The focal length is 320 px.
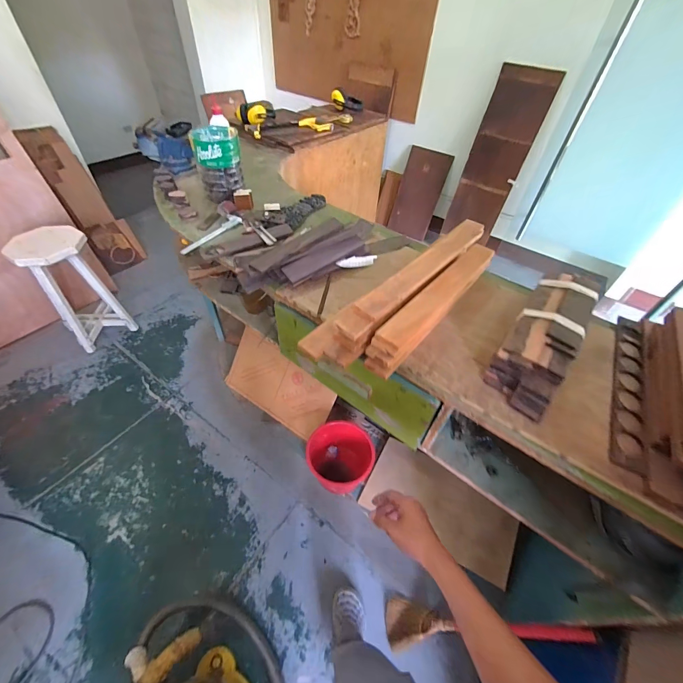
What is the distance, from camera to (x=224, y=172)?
1.022 metres

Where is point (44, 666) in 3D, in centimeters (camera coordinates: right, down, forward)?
(-98.3, 107.4, 105.9)

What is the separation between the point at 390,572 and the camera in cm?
123.3

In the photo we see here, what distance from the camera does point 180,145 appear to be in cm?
119.0

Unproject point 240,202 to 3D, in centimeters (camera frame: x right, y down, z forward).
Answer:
(-33.1, -45.4, 105.0)

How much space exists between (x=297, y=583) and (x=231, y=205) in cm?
140.1

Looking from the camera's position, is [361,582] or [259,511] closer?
[361,582]

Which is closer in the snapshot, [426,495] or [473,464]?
[473,464]

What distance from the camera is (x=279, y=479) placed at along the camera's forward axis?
58.21 inches

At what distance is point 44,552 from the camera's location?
48.54 inches

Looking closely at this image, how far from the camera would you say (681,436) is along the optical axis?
0.494 m

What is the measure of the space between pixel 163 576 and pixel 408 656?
0.946 metres

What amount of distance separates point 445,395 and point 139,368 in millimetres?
1850

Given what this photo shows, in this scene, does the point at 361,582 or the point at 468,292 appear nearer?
the point at 468,292

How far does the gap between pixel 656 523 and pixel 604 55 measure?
214.6cm

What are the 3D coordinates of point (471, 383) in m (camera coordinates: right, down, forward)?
(0.251, 0.080, 0.618)

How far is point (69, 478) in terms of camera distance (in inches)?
57.40

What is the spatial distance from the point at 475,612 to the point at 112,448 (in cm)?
174.2

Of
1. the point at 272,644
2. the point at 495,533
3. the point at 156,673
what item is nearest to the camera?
the point at 156,673

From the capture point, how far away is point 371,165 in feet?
6.309

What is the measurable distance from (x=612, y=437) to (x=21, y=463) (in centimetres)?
220.1

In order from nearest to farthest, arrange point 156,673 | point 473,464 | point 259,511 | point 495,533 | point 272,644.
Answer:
point 473,464
point 156,673
point 272,644
point 495,533
point 259,511

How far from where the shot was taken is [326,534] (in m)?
1.330
